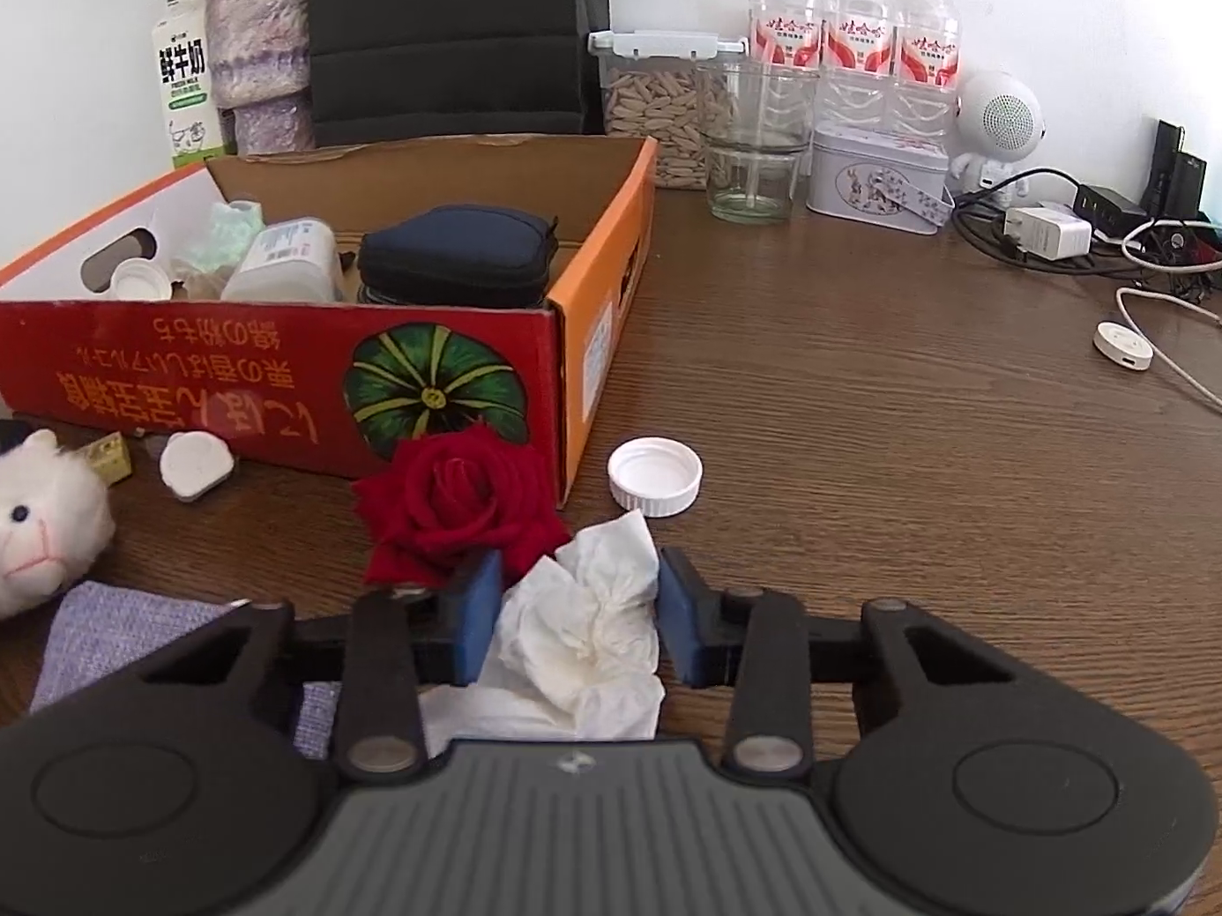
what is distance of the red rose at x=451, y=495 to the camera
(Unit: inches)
Maybe 5.9 inches.
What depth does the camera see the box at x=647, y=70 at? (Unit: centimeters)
Around 45.3 centimeters.
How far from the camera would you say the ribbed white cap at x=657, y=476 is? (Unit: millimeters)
Roughly 211 millimeters from the viewpoint.
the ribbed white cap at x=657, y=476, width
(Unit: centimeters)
I'd put it at 3.0 centimeters.
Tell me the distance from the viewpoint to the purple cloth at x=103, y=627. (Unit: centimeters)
It's 14.4 centimeters away.
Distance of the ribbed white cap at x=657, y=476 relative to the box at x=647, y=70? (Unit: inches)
Straight line: 14.6 inches.
